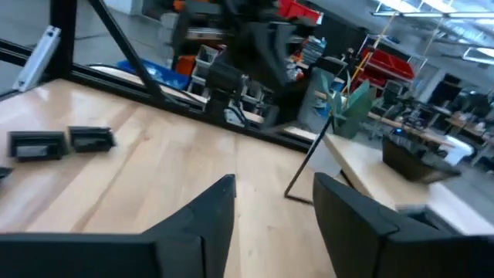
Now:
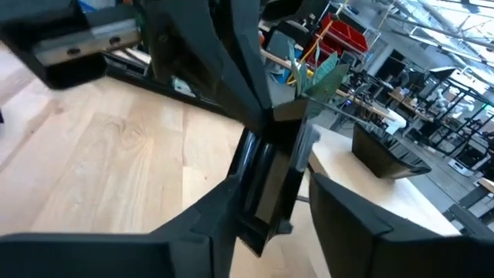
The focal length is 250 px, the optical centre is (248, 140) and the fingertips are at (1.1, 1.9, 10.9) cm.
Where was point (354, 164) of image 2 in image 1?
[386, 171]
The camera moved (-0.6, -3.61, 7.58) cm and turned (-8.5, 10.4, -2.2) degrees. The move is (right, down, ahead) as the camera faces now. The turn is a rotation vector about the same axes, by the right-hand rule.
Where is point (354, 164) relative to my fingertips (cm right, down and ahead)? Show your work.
Same point in image 1: (386, 171)
Lens distortion: small
Without the rotation = (386, 171) rotated by (8.5, -10.4, 2.2) degrees = (330, 137)
Shift in y = 137 − 164 = -27 px
Pixels from centre = 137 − 140 = -3 px
Depth = (focal length × move down − pixels from centre × move ahead) ÷ shift = (250 × (-3.61) − (-3) × 7.58) ÷ (-27) = (-902.5 − (-22.74)) ÷ (-27) = -879.76 ÷ (-27) = 32.6 cm
Right of the camera ≈ 14.0 cm
Down from the camera ≈ 3.1 cm
From the fingertips = (right, down, depth) − fingertips = (14.0, 3.1, 32.6) − (1.1, 1.9, 10.9) = (12.9, 1.2, 21.7) cm
Between the fingers? no
